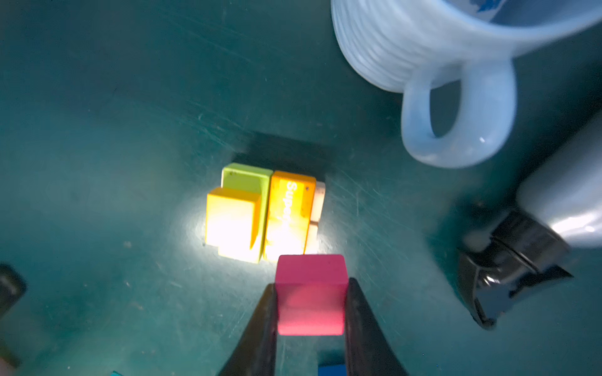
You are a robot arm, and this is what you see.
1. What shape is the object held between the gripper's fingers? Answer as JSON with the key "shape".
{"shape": "cube"}
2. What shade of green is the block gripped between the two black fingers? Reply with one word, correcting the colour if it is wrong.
Pink
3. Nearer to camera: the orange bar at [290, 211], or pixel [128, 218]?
Between the orange bar at [290, 211] and pixel [128, 218], the one more in the foreground is the orange bar at [290, 211].
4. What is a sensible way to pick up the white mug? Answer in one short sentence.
Hold it by its handle and keep it steady.
